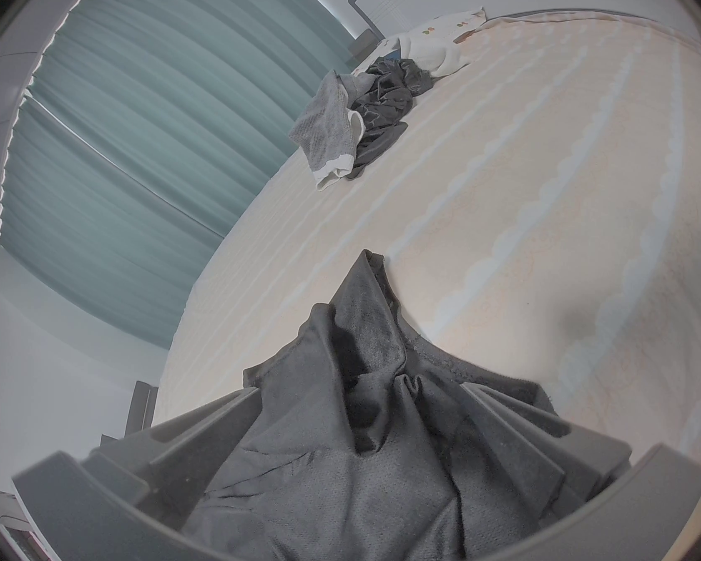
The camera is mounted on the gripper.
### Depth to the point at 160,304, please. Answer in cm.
164.6 centimeters

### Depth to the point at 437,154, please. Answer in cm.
21.2 centimeters

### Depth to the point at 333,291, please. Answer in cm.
21.5 centimeters

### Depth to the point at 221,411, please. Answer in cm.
6.5 centimeters

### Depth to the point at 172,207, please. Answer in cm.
126.4 centimeters

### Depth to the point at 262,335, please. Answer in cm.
27.2 centimeters

